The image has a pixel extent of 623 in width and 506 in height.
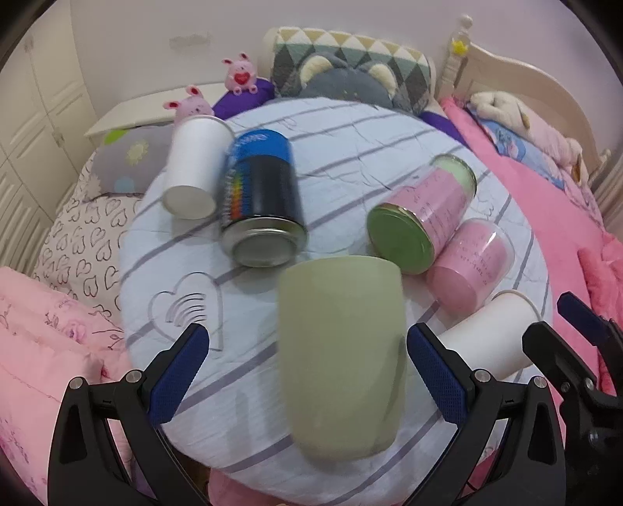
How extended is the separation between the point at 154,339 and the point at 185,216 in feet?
0.378

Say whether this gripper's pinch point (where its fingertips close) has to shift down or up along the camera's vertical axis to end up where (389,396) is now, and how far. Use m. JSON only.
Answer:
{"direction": "down", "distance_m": 0.034}

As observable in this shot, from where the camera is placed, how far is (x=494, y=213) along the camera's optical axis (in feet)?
0.848

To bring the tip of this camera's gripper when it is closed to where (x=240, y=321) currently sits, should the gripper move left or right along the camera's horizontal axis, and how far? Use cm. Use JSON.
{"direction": "left", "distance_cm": 4.9}

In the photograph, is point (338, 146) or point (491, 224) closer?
point (491, 224)

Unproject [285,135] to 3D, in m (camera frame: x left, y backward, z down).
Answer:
(0.029, -0.294, -0.163)

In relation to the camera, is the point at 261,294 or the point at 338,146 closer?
the point at 261,294

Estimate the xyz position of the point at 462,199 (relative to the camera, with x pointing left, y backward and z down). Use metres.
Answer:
(-0.144, -0.184, -0.053)

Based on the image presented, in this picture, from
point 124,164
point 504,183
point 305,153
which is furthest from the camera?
point 124,164

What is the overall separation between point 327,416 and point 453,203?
0.186 meters

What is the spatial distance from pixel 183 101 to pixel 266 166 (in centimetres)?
45.1

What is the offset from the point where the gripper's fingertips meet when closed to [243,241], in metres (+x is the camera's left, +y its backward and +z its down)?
(0.043, -0.027, -0.044)

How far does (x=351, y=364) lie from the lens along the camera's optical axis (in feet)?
0.329

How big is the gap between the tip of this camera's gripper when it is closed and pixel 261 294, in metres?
0.061

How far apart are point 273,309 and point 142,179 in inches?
35.35

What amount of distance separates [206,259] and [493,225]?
0.250m

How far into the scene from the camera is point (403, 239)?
0.570 ft

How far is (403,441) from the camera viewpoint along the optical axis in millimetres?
127

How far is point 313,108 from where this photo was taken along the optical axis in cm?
34.5

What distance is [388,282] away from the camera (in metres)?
0.120

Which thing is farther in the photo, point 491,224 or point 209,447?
point 491,224

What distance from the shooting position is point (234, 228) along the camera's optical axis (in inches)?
5.94

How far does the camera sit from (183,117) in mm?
432

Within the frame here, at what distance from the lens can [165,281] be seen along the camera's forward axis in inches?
6.95

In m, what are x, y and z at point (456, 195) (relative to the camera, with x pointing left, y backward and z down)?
(-0.134, -0.180, -0.054)

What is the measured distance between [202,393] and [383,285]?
0.465 ft

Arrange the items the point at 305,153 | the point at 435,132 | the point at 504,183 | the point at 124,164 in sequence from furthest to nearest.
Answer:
the point at 124,164 > the point at 504,183 > the point at 435,132 > the point at 305,153
